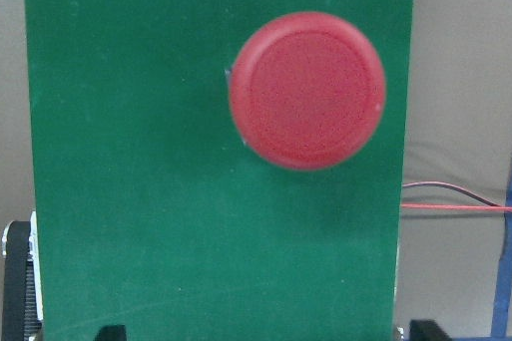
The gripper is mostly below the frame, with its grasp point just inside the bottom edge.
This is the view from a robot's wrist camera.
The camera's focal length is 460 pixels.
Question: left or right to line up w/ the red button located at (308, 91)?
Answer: It's right for the red button located at (308, 91).

